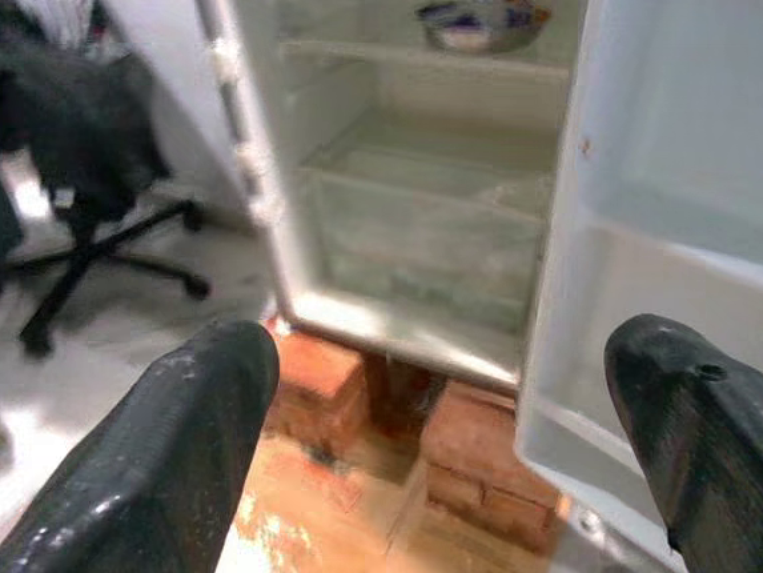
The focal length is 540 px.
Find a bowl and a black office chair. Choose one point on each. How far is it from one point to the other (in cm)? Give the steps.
Bowl: at (481, 20), depth ≈ 59.4 cm
Black office chair: at (89, 160), depth ≈ 91.6 cm
Offset in the image plane ≈ 63.5 cm
Depth offset = 91.6 − 59.4 = 32.2 cm
Distance = √(offset in the image plane² + depth offset²) = √(63.5² + 32.2²) = 71.2 cm
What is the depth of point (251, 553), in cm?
84.6
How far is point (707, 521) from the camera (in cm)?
7.2
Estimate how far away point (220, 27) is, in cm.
60.2
